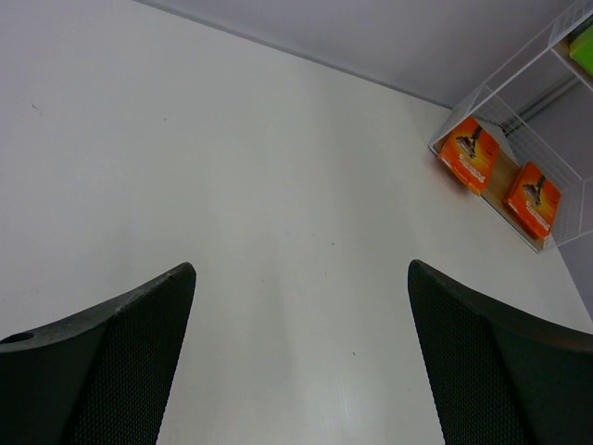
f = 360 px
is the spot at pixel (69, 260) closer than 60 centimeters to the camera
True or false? true
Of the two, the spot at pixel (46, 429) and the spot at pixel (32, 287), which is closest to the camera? the spot at pixel (46, 429)
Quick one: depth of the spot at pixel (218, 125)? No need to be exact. ~48 centimeters
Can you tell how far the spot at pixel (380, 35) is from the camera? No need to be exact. ~65 centimeters
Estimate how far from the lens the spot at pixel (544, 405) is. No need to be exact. ~6 centimeters
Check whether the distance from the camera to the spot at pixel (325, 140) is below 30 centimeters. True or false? false
